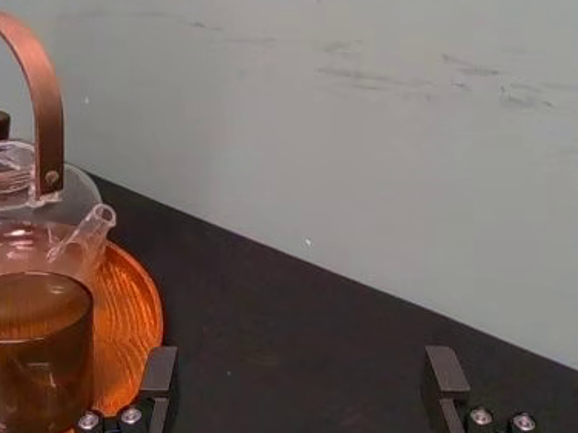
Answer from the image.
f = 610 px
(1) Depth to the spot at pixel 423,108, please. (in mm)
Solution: 443 mm
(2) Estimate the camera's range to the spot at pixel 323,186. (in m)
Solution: 0.507 m
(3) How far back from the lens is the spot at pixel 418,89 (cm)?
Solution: 44.1 cm
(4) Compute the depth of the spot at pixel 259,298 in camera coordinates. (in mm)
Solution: 460 mm
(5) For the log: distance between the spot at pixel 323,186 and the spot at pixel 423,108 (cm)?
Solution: 10.9 cm
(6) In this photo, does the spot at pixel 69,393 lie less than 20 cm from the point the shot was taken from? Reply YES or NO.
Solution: NO
